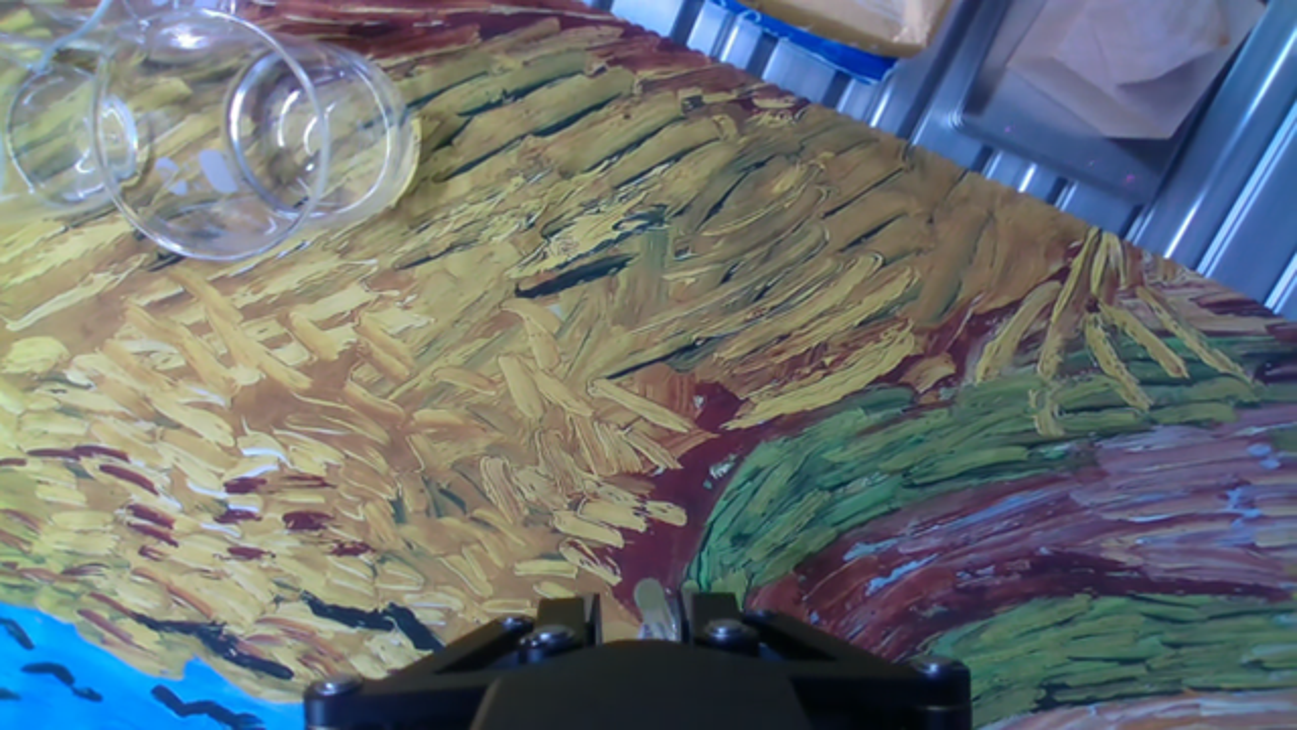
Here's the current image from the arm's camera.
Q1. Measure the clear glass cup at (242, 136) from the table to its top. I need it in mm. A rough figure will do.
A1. Its top is 107 mm up.

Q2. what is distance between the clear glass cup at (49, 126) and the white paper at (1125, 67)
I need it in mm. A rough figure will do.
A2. About 497 mm apart.

